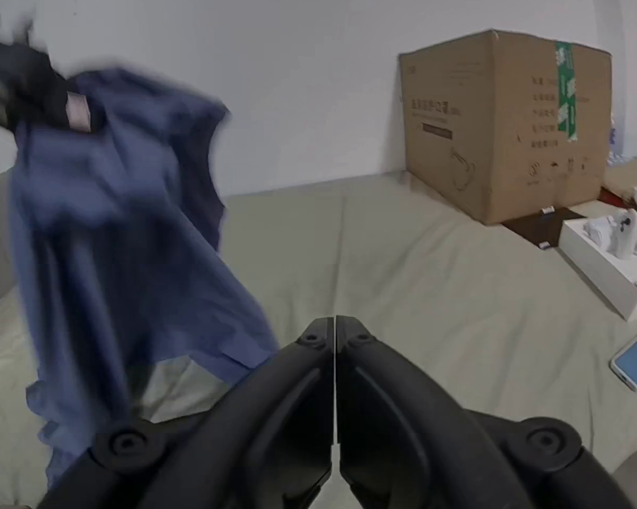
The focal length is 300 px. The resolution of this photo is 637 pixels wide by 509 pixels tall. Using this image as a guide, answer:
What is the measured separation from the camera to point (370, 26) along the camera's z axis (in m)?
0.908

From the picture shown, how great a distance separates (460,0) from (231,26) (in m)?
0.978

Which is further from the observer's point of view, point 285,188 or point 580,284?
point 285,188

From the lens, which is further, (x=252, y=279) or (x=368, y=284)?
(x=252, y=279)

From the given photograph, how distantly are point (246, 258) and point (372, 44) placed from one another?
93.2 centimetres

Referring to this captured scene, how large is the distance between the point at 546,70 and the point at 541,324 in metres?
0.615

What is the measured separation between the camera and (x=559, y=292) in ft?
1.455

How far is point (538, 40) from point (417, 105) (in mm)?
522

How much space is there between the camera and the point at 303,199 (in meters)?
1.033

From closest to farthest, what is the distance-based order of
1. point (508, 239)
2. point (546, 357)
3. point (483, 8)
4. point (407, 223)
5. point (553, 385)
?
point (553, 385) < point (546, 357) < point (508, 239) < point (407, 223) < point (483, 8)

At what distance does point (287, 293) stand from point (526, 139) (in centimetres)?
67.5

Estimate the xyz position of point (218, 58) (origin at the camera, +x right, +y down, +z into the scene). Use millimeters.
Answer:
(-391, -715, 915)

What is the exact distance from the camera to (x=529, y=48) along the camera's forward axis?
474 millimetres

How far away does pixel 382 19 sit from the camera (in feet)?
2.936

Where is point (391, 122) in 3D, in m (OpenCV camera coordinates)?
(0.302, -0.535, 1.117)

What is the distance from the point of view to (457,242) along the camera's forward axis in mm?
653

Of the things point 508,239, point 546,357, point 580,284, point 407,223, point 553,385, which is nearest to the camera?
point 553,385

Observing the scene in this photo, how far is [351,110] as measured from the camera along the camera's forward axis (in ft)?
3.533

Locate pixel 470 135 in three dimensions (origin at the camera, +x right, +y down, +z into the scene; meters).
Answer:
(0.406, -0.303, 0.681)

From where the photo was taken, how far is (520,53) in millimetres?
481

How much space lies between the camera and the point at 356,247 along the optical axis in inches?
27.36

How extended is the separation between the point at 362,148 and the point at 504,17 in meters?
0.962

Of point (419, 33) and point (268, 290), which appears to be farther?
point (419, 33)
